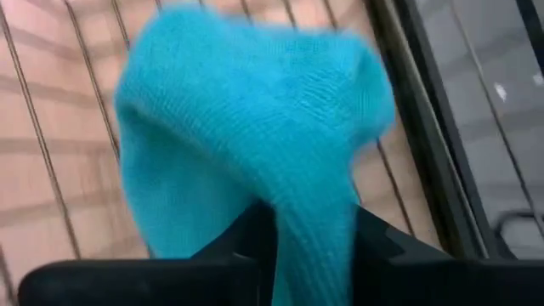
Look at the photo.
Operator: In this picture, the teal towel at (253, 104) is left of the gripper or right?
Robot: Left.
Operator: Measure how far the teal towel sits above or below the gripper's centerline in the wrist view. [centimetres]
Robot: Up 4.0 centimetres.
